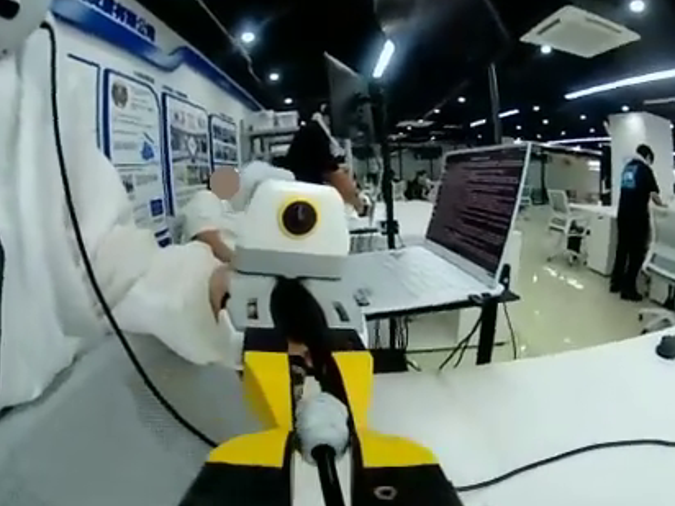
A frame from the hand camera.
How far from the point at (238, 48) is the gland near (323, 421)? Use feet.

14 feet

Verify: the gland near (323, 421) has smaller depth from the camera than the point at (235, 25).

yes

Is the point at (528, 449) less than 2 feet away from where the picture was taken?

yes

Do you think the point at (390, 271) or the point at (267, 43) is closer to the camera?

the point at (390, 271)

